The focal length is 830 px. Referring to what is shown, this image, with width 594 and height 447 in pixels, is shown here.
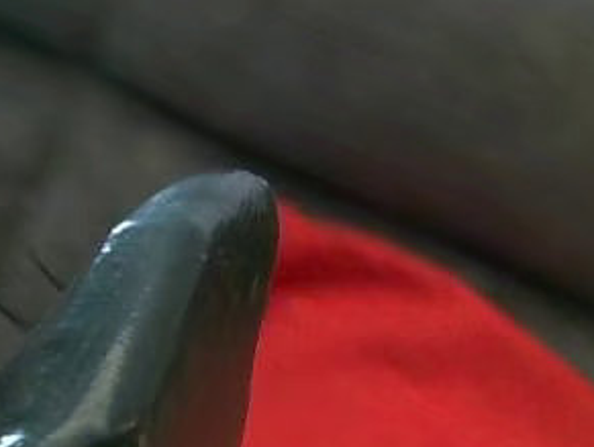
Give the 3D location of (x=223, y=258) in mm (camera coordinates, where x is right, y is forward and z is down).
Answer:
(-7, 76, 3)

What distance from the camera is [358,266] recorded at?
0.537m

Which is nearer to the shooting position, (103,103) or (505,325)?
(505,325)

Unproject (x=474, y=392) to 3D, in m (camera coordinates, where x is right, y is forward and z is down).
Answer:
(0.098, 0.442, 0.093)

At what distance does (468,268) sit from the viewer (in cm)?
54.4

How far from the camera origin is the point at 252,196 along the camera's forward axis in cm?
8.7

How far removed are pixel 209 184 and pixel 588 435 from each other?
1.308 ft

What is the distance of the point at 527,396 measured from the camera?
0.441 metres

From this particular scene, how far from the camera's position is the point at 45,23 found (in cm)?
79.7

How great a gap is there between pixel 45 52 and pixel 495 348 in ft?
1.797

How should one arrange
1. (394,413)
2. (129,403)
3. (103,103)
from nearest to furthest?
1. (129,403)
2. (394,413)
3. (103,103)

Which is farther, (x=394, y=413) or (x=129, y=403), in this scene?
(x=394, y=413)

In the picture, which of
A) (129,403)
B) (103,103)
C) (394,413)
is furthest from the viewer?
(103,103)

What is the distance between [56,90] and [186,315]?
779 millimetres

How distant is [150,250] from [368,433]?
37.5 centimetres

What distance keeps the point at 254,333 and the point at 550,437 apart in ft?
1.244

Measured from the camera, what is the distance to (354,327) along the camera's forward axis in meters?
0.491

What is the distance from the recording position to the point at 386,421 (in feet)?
1.419

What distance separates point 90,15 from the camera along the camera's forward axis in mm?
778

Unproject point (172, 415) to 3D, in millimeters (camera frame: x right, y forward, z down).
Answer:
(-9, 63, 14)

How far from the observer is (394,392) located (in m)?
0.446

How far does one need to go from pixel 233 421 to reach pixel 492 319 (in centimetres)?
41.7

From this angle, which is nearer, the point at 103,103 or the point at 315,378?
the point at 315,378
